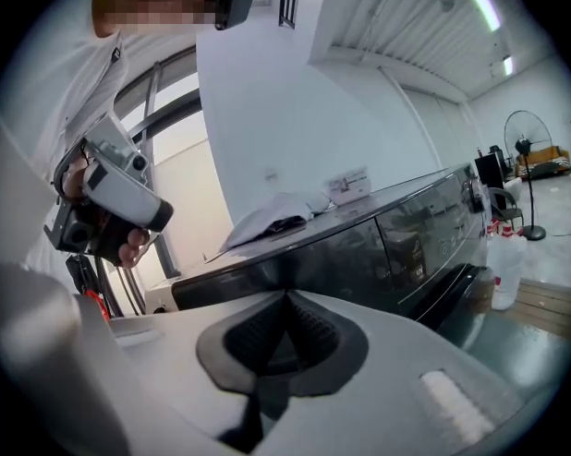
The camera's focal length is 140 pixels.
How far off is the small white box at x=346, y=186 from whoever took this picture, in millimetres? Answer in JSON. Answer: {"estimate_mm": 395}
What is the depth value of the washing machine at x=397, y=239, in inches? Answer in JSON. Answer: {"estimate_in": 4.3}
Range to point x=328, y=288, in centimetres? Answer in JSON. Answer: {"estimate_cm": 10.9}
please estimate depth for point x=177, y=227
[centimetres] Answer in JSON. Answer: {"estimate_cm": 125.6}
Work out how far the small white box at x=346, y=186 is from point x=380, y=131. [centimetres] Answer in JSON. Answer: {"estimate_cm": 120.6}
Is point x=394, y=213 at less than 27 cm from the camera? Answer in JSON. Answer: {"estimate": true}
